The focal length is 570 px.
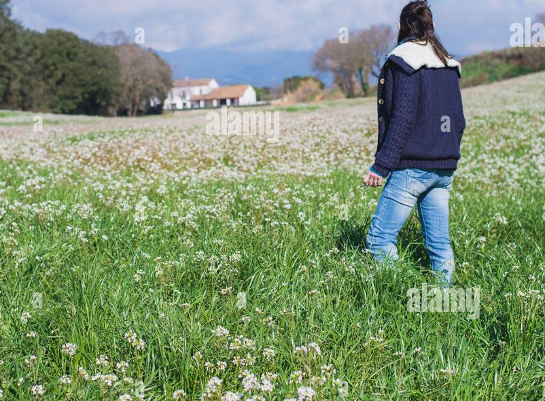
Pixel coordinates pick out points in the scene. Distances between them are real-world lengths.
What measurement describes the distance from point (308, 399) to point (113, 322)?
1742 mm

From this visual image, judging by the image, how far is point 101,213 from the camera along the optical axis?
7713mm

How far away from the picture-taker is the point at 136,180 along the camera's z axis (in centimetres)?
1045

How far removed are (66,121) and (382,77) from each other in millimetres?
38735

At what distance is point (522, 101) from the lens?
3201 centimetres

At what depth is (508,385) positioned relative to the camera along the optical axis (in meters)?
4.15

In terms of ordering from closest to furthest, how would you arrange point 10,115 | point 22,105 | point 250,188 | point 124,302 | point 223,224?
point 124,302 < point 223,224 < point 250,188 < point 10,115 < point 22,105

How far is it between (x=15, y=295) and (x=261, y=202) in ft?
12.9

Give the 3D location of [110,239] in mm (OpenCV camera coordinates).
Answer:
(-1890, 453, 6582)

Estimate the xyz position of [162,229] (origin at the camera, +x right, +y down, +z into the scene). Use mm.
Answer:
(-1345, 349, 6933)

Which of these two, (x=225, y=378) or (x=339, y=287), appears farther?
(x=339, y=287)

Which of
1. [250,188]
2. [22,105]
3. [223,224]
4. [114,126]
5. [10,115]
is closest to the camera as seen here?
[223,224]

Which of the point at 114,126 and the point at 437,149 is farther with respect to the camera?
the point at 114,126

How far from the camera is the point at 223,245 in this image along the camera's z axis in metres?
6.28

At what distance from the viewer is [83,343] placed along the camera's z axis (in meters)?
4.21

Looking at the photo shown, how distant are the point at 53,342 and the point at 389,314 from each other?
9.17ft

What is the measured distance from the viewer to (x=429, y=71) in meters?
5.60

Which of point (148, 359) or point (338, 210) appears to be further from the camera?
point (338, 210)

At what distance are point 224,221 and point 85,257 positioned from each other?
1.89 metres

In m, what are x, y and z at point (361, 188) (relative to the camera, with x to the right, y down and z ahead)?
(1.54, -0.22, 10.04)

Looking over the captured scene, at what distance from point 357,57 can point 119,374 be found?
7933 cm

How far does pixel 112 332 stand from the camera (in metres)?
4.38

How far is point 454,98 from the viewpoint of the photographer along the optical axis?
5737 millimetres
